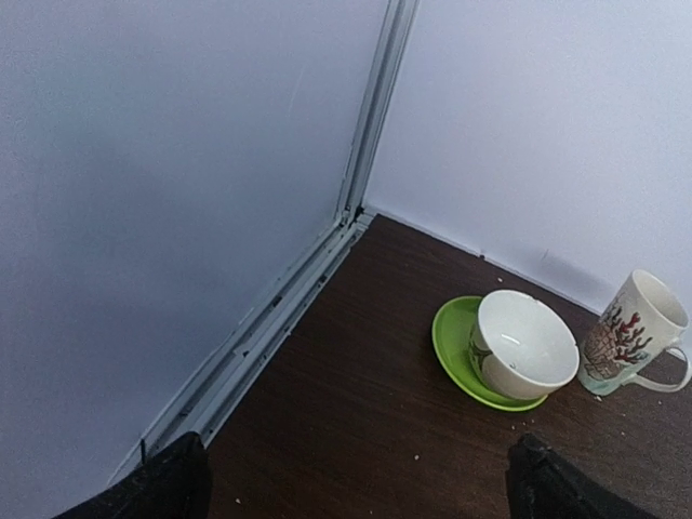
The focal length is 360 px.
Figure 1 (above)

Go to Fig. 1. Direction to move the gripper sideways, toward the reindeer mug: right.
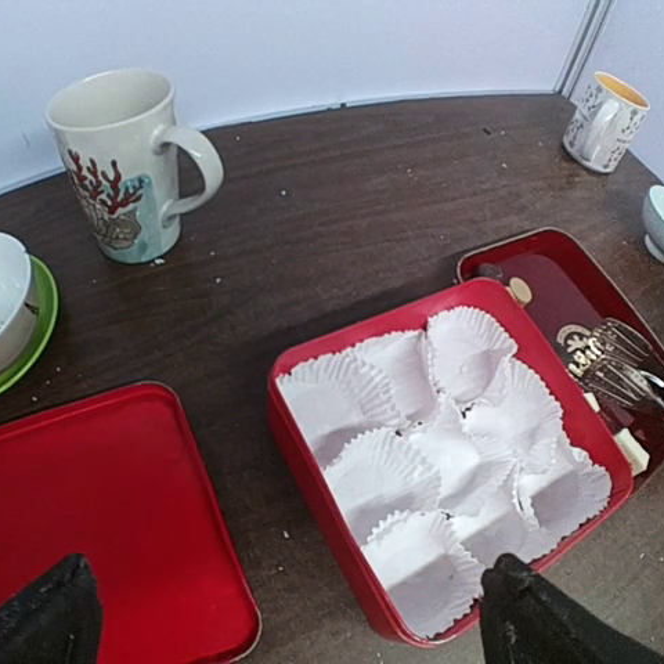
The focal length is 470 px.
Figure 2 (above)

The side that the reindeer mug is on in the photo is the left.
